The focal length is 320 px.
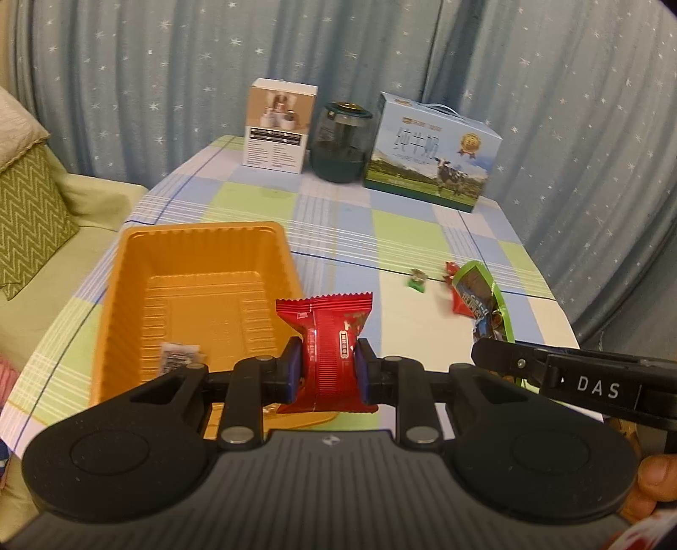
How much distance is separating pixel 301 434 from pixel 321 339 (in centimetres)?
8.1

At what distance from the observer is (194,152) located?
0.891m

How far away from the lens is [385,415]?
1.014 ft

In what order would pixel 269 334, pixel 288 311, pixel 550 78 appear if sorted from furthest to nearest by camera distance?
pixel 550 78 → pixel 269 334 → pixel 288 311

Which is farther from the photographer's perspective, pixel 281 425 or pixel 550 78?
pixel 550 78

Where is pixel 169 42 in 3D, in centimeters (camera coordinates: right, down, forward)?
(-45.3, -63.2, 63.3)

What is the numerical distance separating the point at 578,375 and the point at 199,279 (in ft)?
1.351

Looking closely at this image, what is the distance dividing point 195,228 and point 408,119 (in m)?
0.465

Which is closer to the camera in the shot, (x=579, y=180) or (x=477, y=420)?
(x=477, y=420)

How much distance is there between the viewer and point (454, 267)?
49.6 cm

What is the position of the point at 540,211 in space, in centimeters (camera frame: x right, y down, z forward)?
(70.1, -18.6, 87.4)

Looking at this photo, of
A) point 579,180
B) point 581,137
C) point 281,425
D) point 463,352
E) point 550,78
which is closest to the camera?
point 281,425

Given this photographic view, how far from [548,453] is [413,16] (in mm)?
805

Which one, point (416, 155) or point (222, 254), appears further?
point (416, 155)

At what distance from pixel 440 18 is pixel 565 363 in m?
0.778

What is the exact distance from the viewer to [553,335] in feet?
1.468

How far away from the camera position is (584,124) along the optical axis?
67.2 cm

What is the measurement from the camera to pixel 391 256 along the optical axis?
51.6 cm

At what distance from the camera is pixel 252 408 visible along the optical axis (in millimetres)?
71

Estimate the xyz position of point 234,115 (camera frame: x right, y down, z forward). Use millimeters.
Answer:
(-276, -438, 804)

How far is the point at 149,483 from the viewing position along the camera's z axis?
40mm

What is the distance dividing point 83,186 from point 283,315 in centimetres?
109.6

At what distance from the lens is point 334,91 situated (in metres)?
0.797
